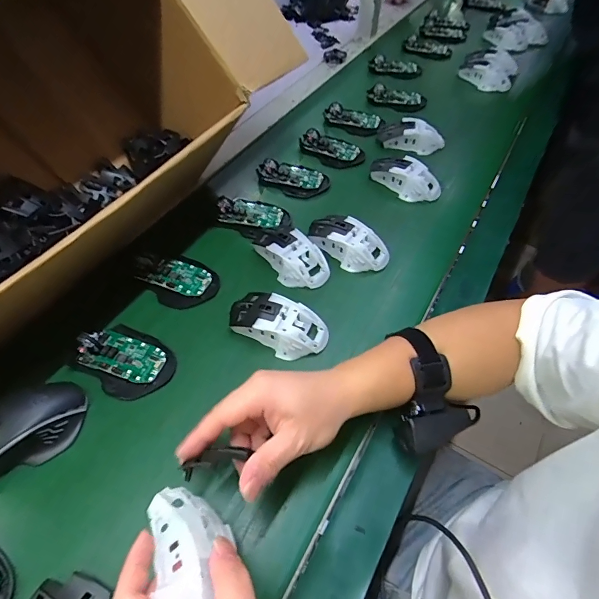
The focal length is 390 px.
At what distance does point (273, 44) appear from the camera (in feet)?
1.864

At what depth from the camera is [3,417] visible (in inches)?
14.16

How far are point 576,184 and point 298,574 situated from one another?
47.83 inches

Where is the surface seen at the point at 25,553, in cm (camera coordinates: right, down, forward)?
(-22.9, 21.2, 32.7)

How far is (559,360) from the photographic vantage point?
323 mm

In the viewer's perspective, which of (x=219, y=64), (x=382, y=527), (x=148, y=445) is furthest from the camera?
(x=219, y=64)

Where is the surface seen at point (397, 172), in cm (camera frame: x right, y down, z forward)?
(14.7, -19.2, 59.0)

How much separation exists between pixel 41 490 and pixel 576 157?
1.250 metres

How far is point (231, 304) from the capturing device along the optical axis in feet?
1.554

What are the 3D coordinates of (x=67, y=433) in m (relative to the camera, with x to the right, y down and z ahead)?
(-0.227, 0.131, 0.382)

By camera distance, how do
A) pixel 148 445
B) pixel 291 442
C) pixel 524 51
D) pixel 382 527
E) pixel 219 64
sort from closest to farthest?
pixel 291 442 → pixel 382 527 → pixel 148 445 → pixel 219 64 → pixel 524 51

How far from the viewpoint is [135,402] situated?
1.339 ft

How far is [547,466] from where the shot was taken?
0.348m

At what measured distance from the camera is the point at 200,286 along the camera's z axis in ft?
1.610

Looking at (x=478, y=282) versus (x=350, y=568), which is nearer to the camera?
(x=350, y=568)

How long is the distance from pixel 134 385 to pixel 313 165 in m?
0.435

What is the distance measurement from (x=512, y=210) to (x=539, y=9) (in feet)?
2.699

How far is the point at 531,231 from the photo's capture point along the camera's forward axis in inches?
52.98

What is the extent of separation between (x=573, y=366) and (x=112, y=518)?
41.0 centimetres

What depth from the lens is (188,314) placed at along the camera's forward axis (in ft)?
1.539

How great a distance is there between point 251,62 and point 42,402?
21.31 inches

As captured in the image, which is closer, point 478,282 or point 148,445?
point 148,445

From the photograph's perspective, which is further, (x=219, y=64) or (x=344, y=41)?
(x=344, y=41)
